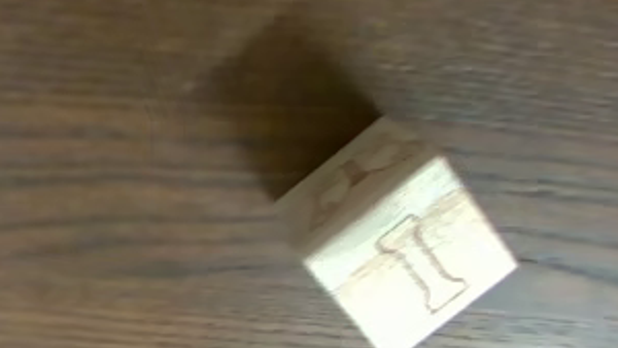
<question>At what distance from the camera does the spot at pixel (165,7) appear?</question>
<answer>roughly 5.1 inches</answer>
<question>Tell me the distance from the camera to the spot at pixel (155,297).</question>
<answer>roughly 5.7 inches</answer>
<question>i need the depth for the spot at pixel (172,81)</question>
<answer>roughly 5.2 inches</answer>
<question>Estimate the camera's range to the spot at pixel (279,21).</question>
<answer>roughly 5.3 inches</answer>
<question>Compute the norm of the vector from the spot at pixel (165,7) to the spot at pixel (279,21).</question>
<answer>roughly 0.9 inches</answer>
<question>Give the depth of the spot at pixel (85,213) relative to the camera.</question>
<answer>roughly 5.3 inches</answer>
